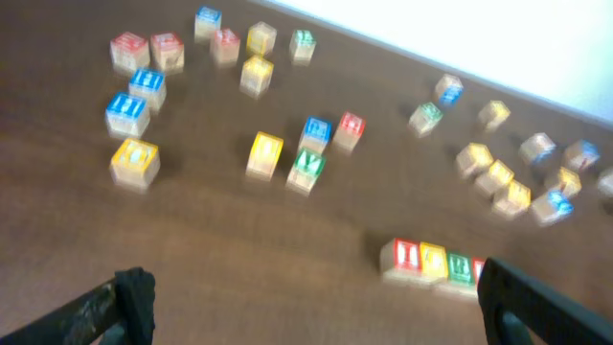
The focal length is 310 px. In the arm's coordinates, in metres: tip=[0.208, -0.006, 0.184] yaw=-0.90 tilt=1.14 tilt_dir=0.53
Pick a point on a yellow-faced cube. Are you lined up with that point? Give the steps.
Yellow-faced cube: pixel (266, 147)
Where the gripper would land if lowered straight down: below the image
Error right in the image ≈ 0.004 m
Error up in the image ≈ 0.198 m
Image right, in the arm's axes = (cos(yaw), sin(yaw)) = (cos(-0.90), sin(-0.90)) = (0.622, -0.783)
Image up, in the arm's axes = (-sin(yaw), cos(yaw)) = (0.783, 0.622)
Move = error right × image right + error up × image up = 0.004 × (0.622, -0.783) + 0.198 × (0.783, 0.622) = (0.158, 0.120) m
New position = tip + move = (0.208, -0.006) + (0.158, 0.120) = (0.366, 0.114) m
Length of the move = √(0.158² + 0.120²) = 0.198 m
Lined up (within 0.02 m)? 0.198 ≥ 0.02, so no
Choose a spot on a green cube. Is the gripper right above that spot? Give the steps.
Green cube: pixel (458, 262)
Where the gripper would land if lowered straight down: below the image
Error right in the image ≈ 0.217 m
Error up in the image ≈ 0.095 m
Image right, in the arm's axes = (cos(yaw), sin(yaw)) = (cos(-0.90), sin(-0.90)) = (0.622, -0.783)
Image up, in the arm's axes = (-sin(yaw), cos(yaw)) = (0.783, 0.622)
Move = error right × image right + error up × image up = 0.217 × (0.622, -0.783) + 0.095 × (0.783, 0.622) = (0.209, -0.111) m
New position = tip + move = (0.208, -0.006) + (0.209, -0.111) = (0.417, -0.117) m
Length of the move = √(0.209² + (-0.111)²) = 0.237 m
Lined up (within 0.02 m)? 0.237 ≥ 0.02, so no
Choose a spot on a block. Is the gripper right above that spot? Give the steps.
Block: pixel (135, 162)
Where the gripper would land if lowered straight down: below the image
Error right in the image ≈ -0.113 m
Error up in the image ≈ 0.149 m
Image right, in the arm's axes = (cos(yaw), sin(yaw)) = (cos(-0.90), sin(-0.90)) = (0.622, -0.783)
Image up, in the arm's axes = (-sin(yaw), cos(yaw)) = (0.783, 0.622)
Move = error right × image right + error up × image up = -0.113 × (0.622, -0.783) + 0.149 × (0.783, 0.622) = (0.046, 0.181) m
New position = tip + move = (0.208, -0.006) + (0.046, 0.181) = (0.254, 0.175) m
Length of the move = √(0.046² + 0.181²) = 0.187 m
Lined up (within 0.02 m)? 0.187 ≥ 0.02, so no
